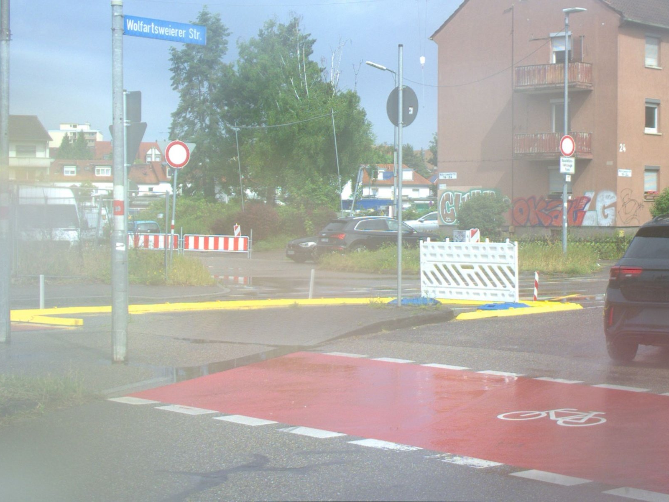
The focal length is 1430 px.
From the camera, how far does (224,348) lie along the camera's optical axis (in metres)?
16.0

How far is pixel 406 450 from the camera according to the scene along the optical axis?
9381 mm

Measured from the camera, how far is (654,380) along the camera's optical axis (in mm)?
13947

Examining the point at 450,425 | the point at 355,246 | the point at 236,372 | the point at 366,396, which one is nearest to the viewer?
the point at 450,425

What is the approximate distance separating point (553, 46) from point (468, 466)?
2093 inches

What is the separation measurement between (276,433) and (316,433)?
11.0 inches

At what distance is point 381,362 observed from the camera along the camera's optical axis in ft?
48.2

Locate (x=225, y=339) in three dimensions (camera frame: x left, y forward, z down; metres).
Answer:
(1.31, 17.22, 1.06)

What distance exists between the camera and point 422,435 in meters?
10.00

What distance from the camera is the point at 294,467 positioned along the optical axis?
28.6 feet

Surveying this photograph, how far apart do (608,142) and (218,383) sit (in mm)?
47359

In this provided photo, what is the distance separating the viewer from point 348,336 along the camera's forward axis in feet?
55.7

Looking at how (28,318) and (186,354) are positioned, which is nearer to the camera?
(186,354)

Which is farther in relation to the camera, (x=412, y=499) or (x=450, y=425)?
(x=450, y=425)

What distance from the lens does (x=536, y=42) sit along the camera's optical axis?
60759 mm

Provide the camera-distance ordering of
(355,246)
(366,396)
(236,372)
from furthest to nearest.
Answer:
(355,246) > (236,372) > (366,396)

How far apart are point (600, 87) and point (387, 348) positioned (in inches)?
1732

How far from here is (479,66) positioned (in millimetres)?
62945

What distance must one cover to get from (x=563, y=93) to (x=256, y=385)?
1927 inches

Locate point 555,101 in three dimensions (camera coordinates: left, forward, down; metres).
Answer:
(-9.32, 60.23, -6.25)

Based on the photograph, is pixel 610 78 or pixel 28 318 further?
pixel 610 78

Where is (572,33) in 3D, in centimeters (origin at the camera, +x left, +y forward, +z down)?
(-990, 5953, -900)

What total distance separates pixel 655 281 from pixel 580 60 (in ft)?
165
